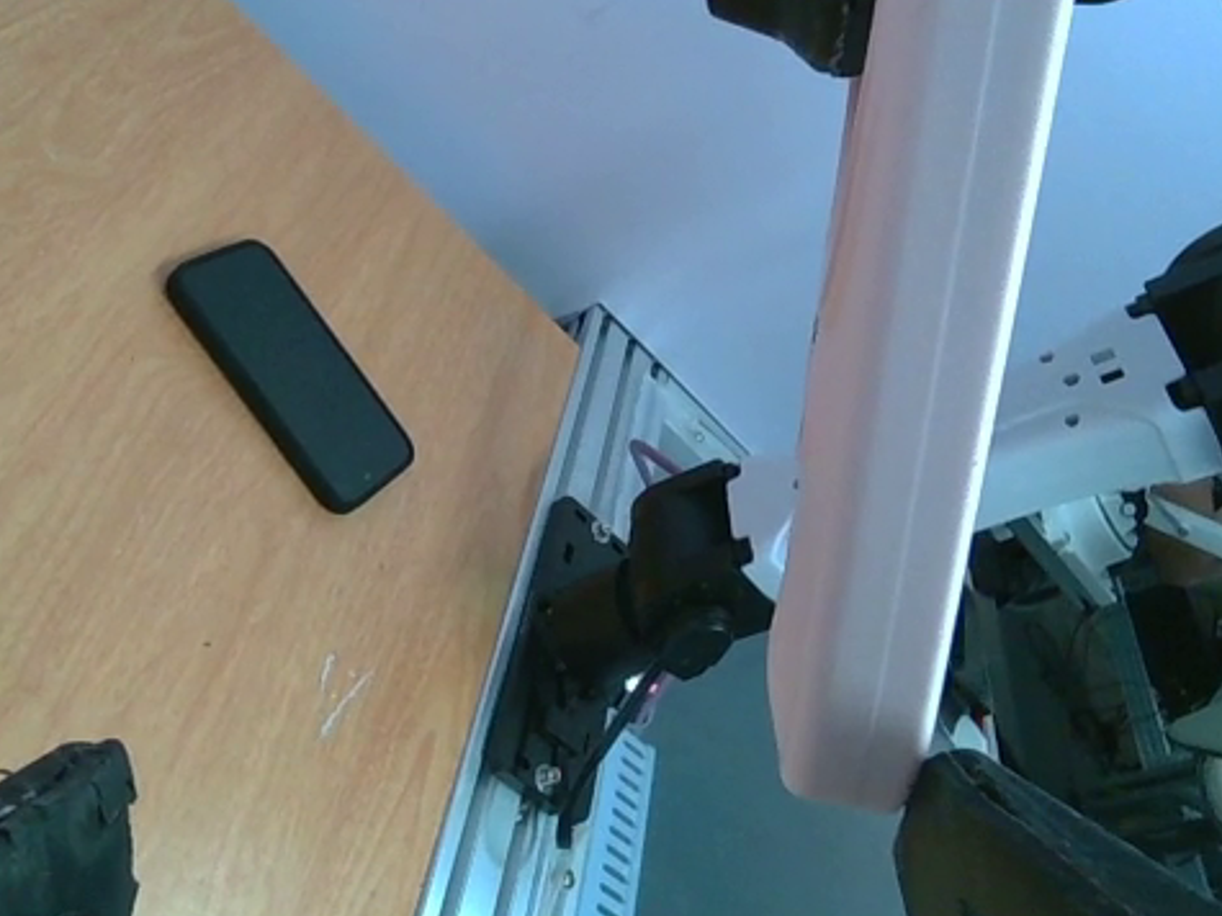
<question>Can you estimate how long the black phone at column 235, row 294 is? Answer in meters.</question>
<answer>about 0.150 m</answer>
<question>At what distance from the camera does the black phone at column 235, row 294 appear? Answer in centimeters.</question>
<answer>about 51.5 cm</answer>
